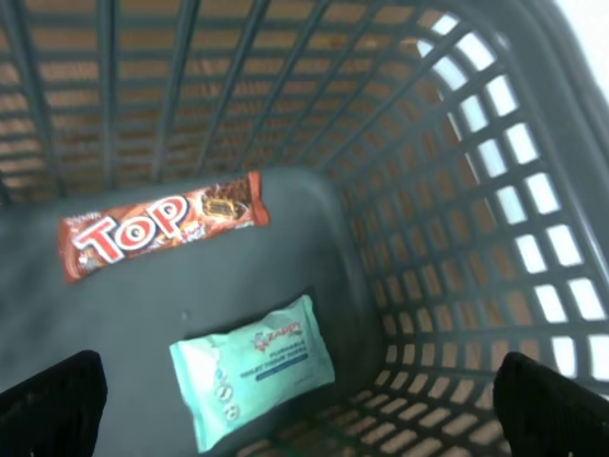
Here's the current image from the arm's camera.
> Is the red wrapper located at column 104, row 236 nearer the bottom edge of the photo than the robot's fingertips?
No.
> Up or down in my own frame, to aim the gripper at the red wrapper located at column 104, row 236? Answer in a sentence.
To aim directly at the red wrapper located at column 104, row 236, the end effector must shift, in its own frame, down.
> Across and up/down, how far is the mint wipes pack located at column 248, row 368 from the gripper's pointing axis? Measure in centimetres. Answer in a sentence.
The in-plane displacement from the gripper axis to the mint wipes pack located at column 248, row 368 amounts to 3.9 cm to the left and 17.4 cm down.
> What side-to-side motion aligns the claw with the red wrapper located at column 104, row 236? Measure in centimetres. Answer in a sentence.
With respect to the gripper tips, the lateral displacement of the red wrapper located at column 104, row 236 is 15.1 cm to the left.
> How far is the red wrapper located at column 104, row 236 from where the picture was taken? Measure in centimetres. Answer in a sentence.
The distance between the lens and the red wrapper located at column 104, row 236 is 32.3 cm.
